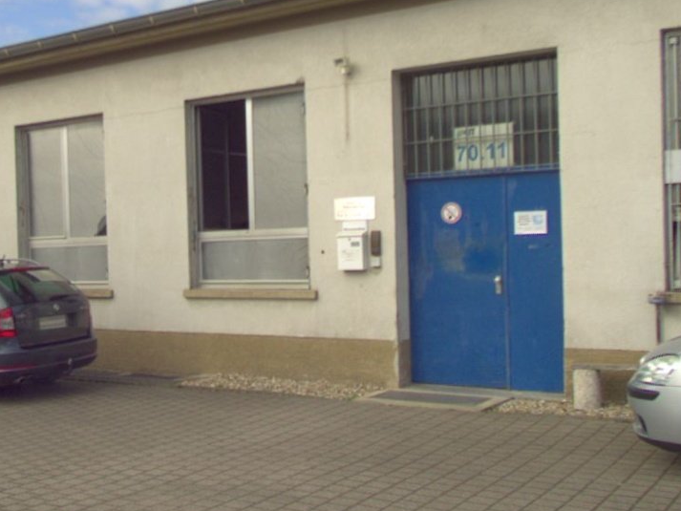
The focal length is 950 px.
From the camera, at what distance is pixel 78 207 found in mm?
12297

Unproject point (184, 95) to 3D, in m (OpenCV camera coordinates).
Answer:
(-1.85, -1.86, 11.30)

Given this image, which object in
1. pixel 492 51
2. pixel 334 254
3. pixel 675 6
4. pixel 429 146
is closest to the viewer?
pixel 675 6

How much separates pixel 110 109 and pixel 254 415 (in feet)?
15.2

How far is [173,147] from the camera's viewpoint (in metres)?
11.4

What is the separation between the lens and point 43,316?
9.53 metres

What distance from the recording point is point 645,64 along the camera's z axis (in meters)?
9.11

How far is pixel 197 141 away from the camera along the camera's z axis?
11444 millimetres

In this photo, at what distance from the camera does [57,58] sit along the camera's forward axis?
11.7 metres

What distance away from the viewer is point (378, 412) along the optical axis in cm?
941

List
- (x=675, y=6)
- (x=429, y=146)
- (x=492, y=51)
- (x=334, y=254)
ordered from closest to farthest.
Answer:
(x=675, y=6) → (x=492, y=51) → (x=334, y=254) → (x=429, y=146)

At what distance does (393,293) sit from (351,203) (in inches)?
39.9

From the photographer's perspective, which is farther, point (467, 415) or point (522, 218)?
point (522, 218)

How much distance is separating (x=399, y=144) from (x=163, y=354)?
381 cm

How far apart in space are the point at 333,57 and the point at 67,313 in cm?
392

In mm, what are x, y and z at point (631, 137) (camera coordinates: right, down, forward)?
(2488, -1018, 9213)

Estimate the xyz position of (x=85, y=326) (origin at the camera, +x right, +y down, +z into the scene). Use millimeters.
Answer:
(-2723, 743, 10007)

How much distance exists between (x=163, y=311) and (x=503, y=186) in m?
4.18

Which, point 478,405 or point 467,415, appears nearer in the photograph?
point 467,415

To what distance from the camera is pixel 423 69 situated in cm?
1000

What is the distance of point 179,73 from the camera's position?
11336 mm

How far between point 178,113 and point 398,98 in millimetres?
2738

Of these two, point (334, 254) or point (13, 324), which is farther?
point (334, 254)
